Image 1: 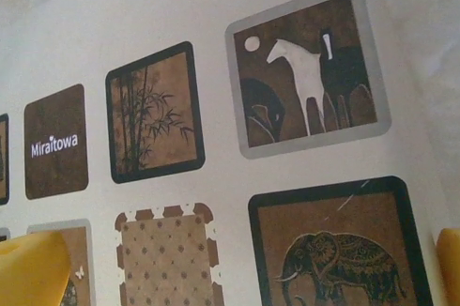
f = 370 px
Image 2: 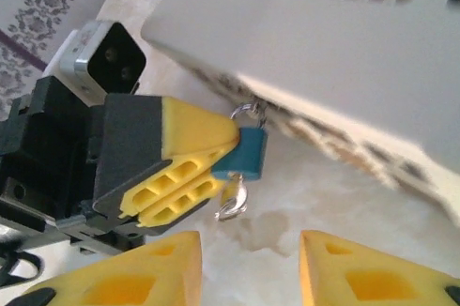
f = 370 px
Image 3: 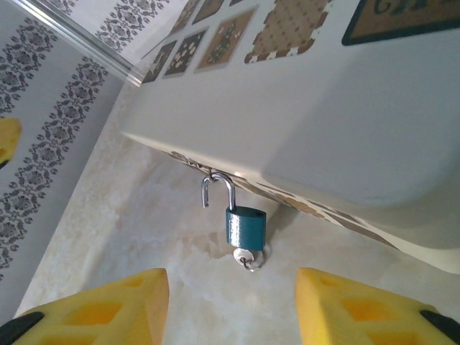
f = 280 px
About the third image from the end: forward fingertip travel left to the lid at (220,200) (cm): 1
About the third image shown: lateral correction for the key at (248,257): right
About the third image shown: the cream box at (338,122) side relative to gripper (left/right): right
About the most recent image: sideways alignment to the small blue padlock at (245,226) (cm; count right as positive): +1
